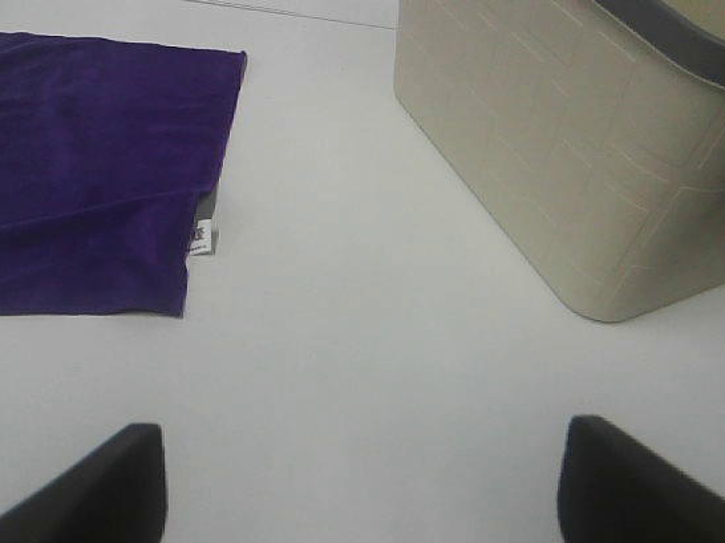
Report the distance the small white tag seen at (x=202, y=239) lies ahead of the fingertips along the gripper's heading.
roughly 0.355 m

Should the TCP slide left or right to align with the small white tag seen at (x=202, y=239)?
left

